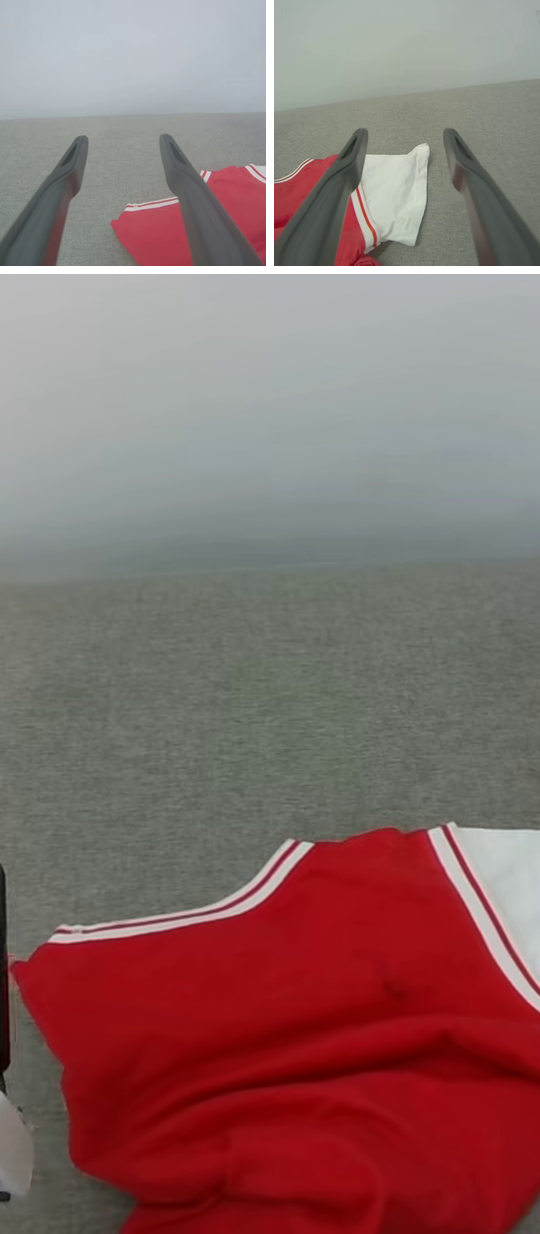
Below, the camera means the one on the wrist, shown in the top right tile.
The sleeve at pixel (x=394, y=191): how wide, in m?
Answer: 0.089 metres
